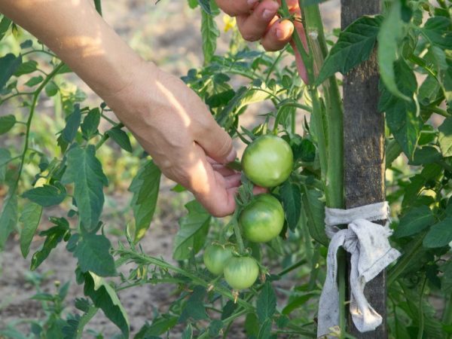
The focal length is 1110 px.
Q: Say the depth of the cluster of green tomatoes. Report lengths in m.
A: 1.30 meters
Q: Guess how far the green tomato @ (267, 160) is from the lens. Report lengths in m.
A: 1.29 meters
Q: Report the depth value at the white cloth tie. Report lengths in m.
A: 1.27 meters
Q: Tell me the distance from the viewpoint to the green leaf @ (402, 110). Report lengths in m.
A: 1.16 meters
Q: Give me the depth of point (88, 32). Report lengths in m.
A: 1.27 meters
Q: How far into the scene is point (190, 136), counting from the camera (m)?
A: 1.32 meters
